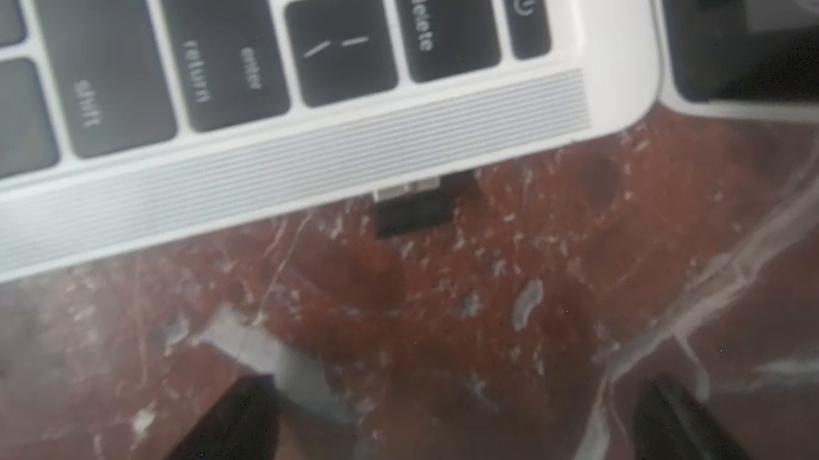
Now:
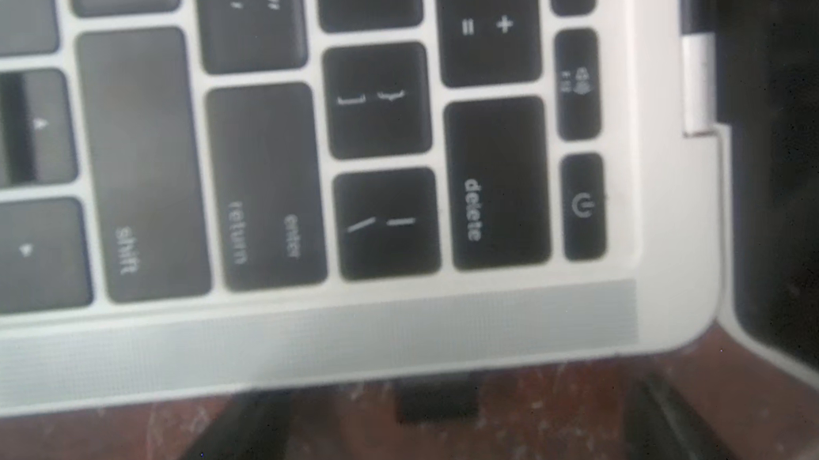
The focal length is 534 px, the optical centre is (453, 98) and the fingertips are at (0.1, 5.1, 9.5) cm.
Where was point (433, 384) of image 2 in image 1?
[406, 194]
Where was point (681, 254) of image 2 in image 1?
[620, 38]
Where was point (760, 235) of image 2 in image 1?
[686, 2]
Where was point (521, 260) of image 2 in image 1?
[474, 65]
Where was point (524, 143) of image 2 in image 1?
out of view
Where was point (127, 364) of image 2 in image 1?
[102, 216]
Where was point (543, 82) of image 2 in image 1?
out of view
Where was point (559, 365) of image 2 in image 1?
[525, 172]
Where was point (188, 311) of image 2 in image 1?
[158, 156]
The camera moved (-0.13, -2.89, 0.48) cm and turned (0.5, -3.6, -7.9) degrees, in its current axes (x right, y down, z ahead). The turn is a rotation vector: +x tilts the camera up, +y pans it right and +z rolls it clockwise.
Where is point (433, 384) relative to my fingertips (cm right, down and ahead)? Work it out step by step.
In image 1: (406, 194)
Lens distortion: small
Without the rotation = (406, 194) rotated by (-0.5, 3.6, 7.9) degrees = (427, 193)
Disparity in y = 193 - 384 = -191 px
Pixels from centre = 193 - 98 = 95 px
Depth = (focal length * move down - pixels from centre * move ahead) / disparity = (534 * (-2.89) - 95 * 0.48) / (-191) = (-1543.26 - 45.6) / (-191) = -1588.86 / (-191) = 8.3 cm
Right of the camera ≈ -0.3 cm
Down from the camera ≈ 4.2 cm
From the fingertips = (right, down, depth) - fingertips = (-0.3, 4.2, 8.3) - (0.1, 5.1, 9.5) = (-0.4, -0.9, -1.2) cm
Between the fingers? maybe
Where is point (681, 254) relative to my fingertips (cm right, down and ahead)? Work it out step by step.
In image 1: (620, 38)
Lens distortion: small
Without the rotation = (620, 38) rotated by (-0.5, 3.6, 7.9) degrees = (664, 68)
Disparity in y = 68 - 254 = -186 px
Pixels from centre = 68 - 98 = -30 px
Depth = (focal length * move down - pixels from centre * move ahead) / disparity = (534 * (-2.89) - (-30) * 0.48) / (-186) = (-1543.26 - (-14.4)) / (-186) = -1528.86 / (-186) = 8.2 cm
Right of the camera = (x - centre x) * depth / focal length = (681 - 453) * 8.2 / 534 = 3.5 cm
Down from the camera = (y - centre y) * depth / focal length = (254 - 98) * 8.2 / 534 = 2.4 cm
From the fingertips = (right, down, depth) - fingertips = (3.5, 2.4, 8.2) - (0.1, 5.1, 9.5) = (3.4, -2.7, -1.3) cm
Between the fingers? no
